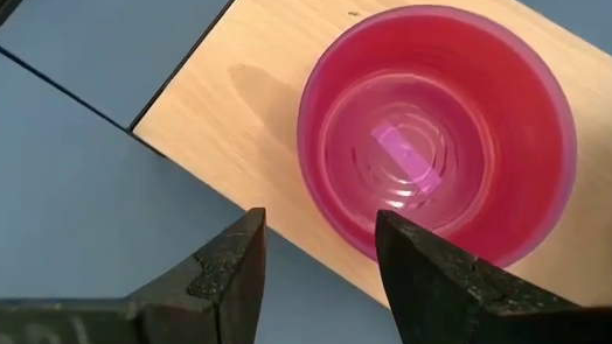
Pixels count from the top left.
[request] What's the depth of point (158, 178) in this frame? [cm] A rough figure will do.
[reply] Around 25 centimetres.
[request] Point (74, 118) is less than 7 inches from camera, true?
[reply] No.
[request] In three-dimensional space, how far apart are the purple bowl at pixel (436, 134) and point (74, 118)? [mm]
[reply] Around 234 millimetres.
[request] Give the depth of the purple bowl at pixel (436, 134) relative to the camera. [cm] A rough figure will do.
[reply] Around 21 centimetres.
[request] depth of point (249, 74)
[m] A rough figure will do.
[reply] Around 0.21 metres.
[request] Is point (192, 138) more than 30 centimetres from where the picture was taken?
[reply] No.
